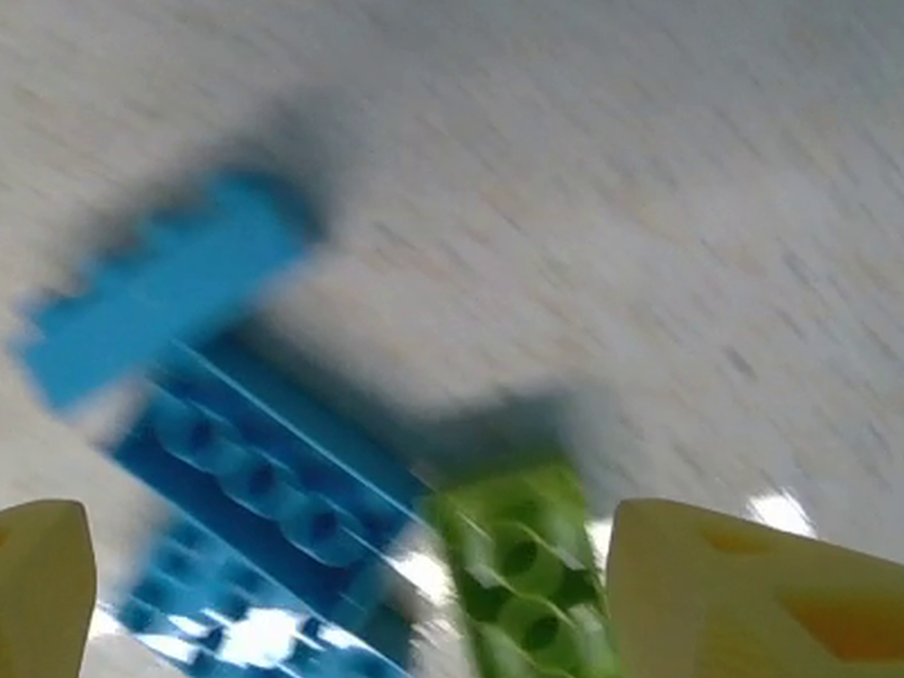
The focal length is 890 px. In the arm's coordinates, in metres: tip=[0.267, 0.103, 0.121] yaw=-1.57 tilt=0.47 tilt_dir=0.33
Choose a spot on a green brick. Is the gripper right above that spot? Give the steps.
Green brick: pixel (524, 600)
Spot straight below the gripper: (423, 362)
Offset right in the picture ~ 0.022 m
Offset up in the picture ~ -0.044 m
Picture right, in the arm's axes = (cos(yaw), sin(yaw)) = (cos(-1.57), sin(-1.57)) = (0.001, -1.000)
Picture up, in the arm's axes = (-sin(yaw), cos(yaw)) = (1.000, 0.001)
Move = offset right * picture right + offset up * picture up = 0.022 * (0.001, -1.000) + (-0.044) * (1.000, 0.001) = (-0.044, -0.022) m
Target = tip + move = (0.267, 0.103) + (-0.044, -0.022) = (0.223, 0.081) m
Distance to move = sqrt((-0.044)**2 + (-0.022)**2) = 0.049 m
Lined up (within 0.02 m)? 0.049 >= 0.02, so no
